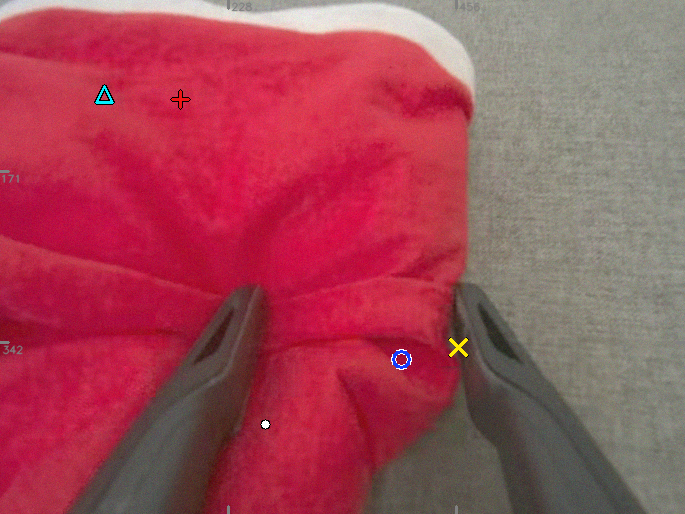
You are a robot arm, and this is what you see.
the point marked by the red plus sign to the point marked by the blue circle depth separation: 2.0 cm
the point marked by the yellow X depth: 9.6 cm
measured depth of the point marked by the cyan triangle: 11.4 cm
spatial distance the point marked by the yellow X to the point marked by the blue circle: 1.2 cm
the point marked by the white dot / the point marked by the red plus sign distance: 7.8 cm
